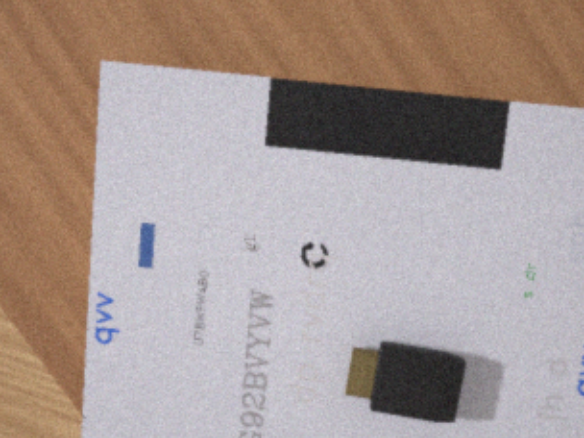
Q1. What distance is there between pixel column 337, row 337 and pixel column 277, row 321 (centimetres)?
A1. 2.0

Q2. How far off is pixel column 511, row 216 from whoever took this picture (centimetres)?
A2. 19.5

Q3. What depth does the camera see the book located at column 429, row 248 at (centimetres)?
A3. 20.0

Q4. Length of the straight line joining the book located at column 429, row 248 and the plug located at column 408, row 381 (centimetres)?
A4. 4.3

